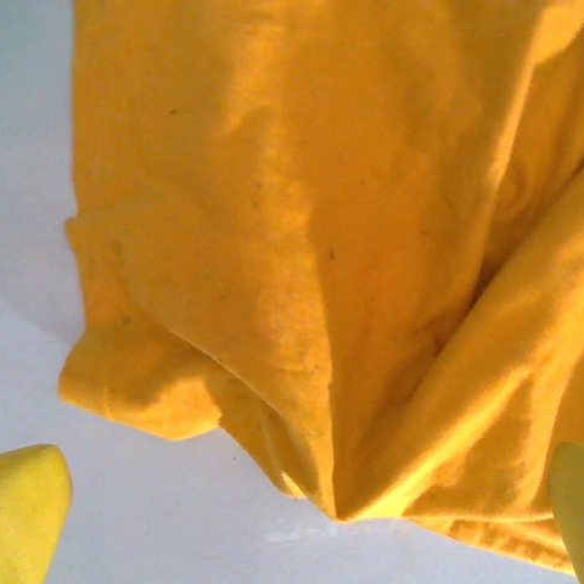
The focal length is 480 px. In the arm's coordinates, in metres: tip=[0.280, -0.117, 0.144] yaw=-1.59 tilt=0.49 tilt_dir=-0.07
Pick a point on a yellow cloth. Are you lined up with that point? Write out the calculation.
Yellow cloth: at (378, 234)
Where the gripper would land: (302, 389)
Error right in the picture ~ 0.036 m
Error up in the picture ~ 0.065 m
Picture right, in the arm's axes = (cos(yaw), sin(yaw)) = (cos(-1.59), sin(-1.59)) = (-0.019, -1.000)
Picture up, in the arm's axes = (-sin(yaw), cos(yaw)) = (1.000, -0.019)
Move = error right * picture right + error up * picture up = 0.036 * (-0.019, -1.000) + 0.065 * (1.000, -0.019) = (0.064, -0.037) m
Goal = tip + move = (0.280, -0.117) + (0.064, -0.037) = (0.344, -0.154) m
Length of the move = sqrt(0.064**2 + (-0.037)**2) = 0.074 m
Lined up (within 0.02 m)? 0.074 >= 0.02, so no
